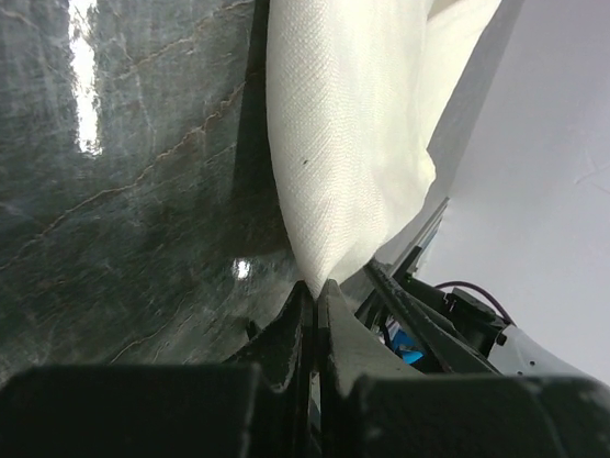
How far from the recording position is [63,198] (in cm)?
8.5

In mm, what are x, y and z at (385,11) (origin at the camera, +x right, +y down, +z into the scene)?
(32, -85, 167)

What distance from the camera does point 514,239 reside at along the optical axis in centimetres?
75.6

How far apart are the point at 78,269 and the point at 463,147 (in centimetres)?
68.1

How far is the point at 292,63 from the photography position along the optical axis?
12.0 centimetres

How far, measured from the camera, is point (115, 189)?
0.313 feet

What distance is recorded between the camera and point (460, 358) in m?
0.172

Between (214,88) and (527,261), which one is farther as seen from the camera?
(527,261)

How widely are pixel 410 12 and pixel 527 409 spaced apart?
7.86 inches

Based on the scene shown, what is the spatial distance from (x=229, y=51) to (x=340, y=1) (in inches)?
1.56

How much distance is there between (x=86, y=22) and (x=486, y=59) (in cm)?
54.3

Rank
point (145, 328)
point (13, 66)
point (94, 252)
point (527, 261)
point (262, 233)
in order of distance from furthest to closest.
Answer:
1. point (527, 261)
2. point (262, 233)
3. point (145, 328)
4. point (94, 252)
5. point (13, 66)

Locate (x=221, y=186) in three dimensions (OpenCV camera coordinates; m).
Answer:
(-0.025, -0.013, 0.131)

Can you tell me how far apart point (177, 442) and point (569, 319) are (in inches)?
34.75

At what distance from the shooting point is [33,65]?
70 mm

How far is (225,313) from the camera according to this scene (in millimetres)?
169

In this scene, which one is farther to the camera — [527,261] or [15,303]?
[527,261]

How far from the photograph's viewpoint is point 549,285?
0.751 metres

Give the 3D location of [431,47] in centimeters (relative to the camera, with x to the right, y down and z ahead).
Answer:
(7.6, -10.9, 25.6)

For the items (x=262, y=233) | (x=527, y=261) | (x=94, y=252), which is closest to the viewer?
(x=94, y=252)

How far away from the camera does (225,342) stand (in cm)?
18.0

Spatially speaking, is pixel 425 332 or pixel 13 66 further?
pixel 425 332

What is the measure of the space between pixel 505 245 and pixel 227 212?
0.741m
